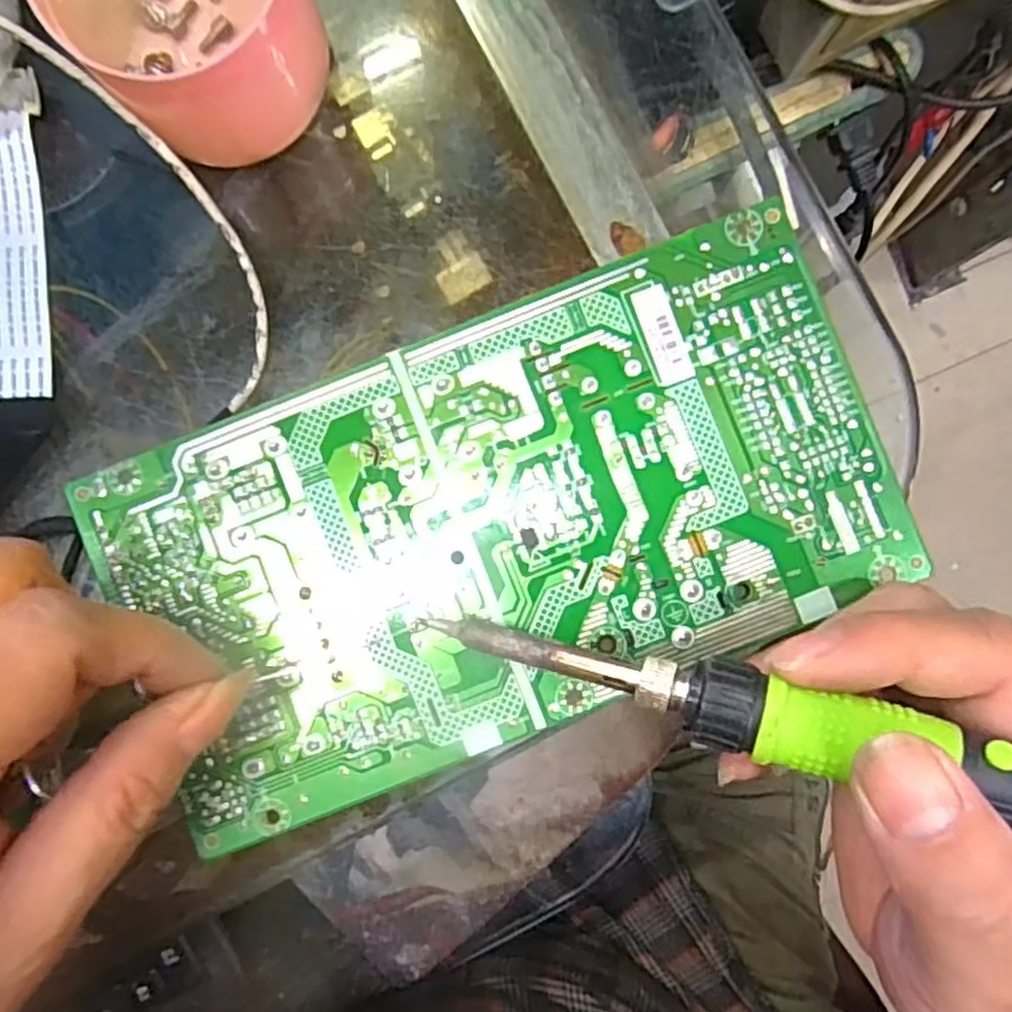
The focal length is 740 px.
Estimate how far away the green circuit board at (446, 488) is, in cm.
20.4
